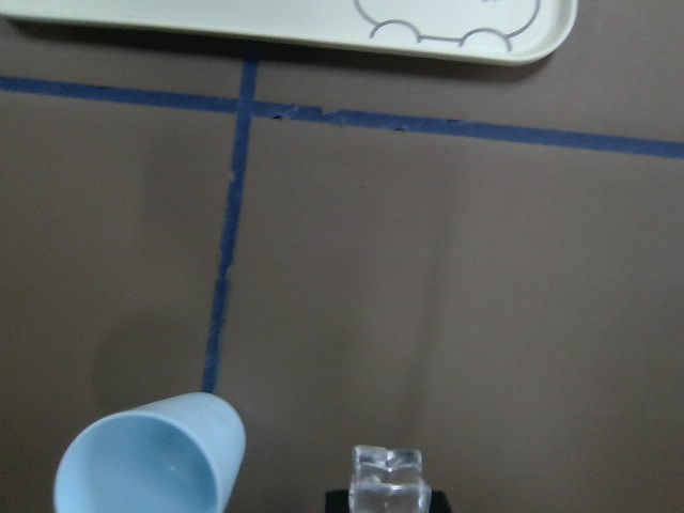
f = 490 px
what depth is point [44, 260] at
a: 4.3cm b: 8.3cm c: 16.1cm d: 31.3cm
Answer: d
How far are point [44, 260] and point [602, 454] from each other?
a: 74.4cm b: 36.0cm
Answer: b
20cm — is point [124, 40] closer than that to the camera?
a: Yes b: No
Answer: b
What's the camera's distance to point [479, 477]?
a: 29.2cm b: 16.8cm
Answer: a
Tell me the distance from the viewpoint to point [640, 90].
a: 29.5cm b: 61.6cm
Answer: a
